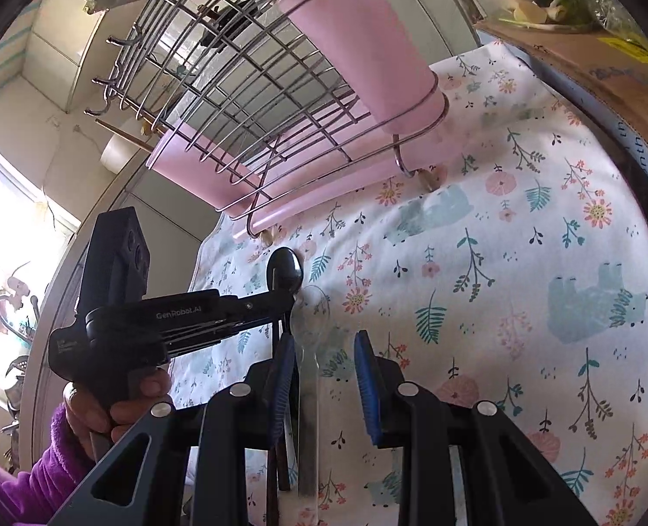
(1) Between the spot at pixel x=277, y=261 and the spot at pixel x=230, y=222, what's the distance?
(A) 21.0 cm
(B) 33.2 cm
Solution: A
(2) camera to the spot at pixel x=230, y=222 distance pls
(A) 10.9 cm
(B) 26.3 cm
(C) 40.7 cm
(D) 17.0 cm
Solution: C
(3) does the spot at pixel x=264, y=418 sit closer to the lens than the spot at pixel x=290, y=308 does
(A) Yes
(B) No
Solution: A
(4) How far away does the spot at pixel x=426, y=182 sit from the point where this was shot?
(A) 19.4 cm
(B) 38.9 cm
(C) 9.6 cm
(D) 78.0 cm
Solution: A
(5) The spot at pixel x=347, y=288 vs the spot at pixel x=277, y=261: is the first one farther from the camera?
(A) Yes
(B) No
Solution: B
